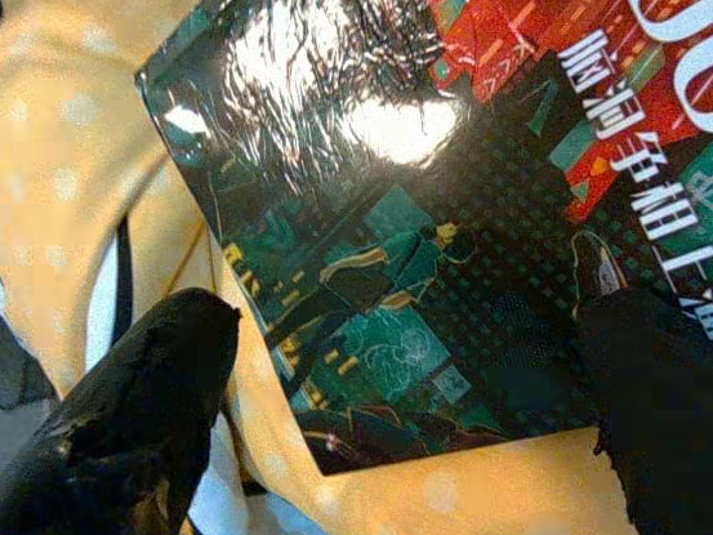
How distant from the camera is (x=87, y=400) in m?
0.07

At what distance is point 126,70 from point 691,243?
175 mm

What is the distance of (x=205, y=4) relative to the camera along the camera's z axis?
0.14 meters

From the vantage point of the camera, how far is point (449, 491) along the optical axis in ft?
0.47

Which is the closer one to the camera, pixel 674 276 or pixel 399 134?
pixel 674 276

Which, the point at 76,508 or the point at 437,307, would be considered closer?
the point at 76,508

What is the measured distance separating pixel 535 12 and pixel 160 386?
0.09 m

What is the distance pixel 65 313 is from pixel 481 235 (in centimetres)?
17.7

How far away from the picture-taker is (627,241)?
0.329ft

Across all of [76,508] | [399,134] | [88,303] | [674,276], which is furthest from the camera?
[88,303]

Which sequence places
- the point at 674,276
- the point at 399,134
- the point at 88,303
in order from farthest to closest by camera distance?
the point at 88,303
the point at 399,134
the point at 674,276

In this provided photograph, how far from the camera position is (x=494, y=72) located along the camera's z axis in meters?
0.11

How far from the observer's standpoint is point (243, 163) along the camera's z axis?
0.15 m

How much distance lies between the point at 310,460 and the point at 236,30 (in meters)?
0.13

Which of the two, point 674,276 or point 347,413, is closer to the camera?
point 674,276

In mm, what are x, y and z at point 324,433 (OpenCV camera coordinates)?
(-9, 49, 156)

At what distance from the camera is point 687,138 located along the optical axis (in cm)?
9.1

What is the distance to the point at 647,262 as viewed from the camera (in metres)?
0.10

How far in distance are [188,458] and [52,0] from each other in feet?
0.61

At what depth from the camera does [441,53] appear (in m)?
0.11

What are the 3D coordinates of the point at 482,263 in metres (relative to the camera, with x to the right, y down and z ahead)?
(0.028, -0.001, 0.117)

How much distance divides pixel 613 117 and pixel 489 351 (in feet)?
0.18

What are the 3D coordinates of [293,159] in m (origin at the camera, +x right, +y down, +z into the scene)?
(-0.017, -0.029, 0.141)
